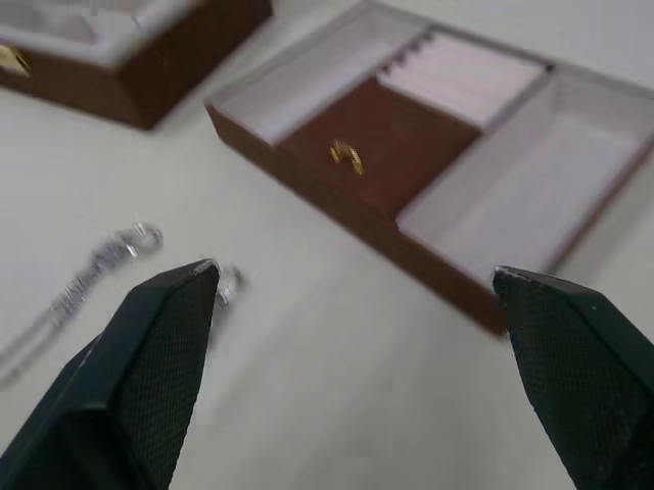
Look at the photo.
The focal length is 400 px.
Between the point at [263, 275] and the point at [445, 99], which is at greater depth?
the point at [445, 99]
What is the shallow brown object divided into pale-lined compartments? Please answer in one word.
Tray
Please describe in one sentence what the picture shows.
Two dark gripper fingers extend over a pale surface holding a brown compartmented tray with a small gold-coloured item on it, part of a brown box, and a shiny silver chain-like object.
Does the camera see the point at [519, 302] at a greater distance than the point at [298, 184]? Return a boolean.
false
The point at [290, 183] — depth, in cm? Roughly is fine. Say it as you would aloud.
twenty-two centimetres
Where along the depth axis is the tray near [409, 153], counting from the camera, in cm? Roughly is fine. Say it as you would aloud.
nineteen centimetres
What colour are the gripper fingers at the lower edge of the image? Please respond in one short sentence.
The gripper fingers are black.
